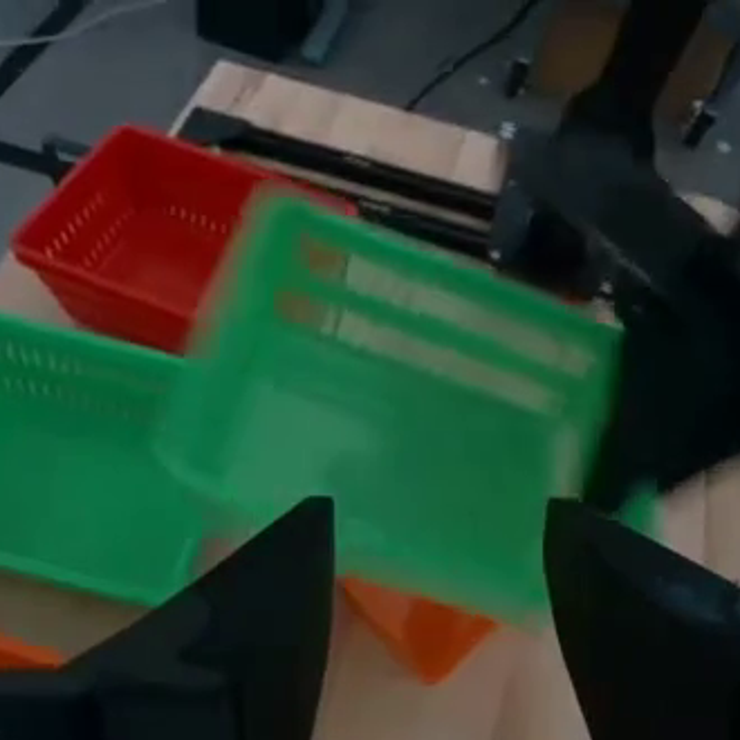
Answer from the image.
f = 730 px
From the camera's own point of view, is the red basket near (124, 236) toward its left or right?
left

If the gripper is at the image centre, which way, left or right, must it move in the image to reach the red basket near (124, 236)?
left

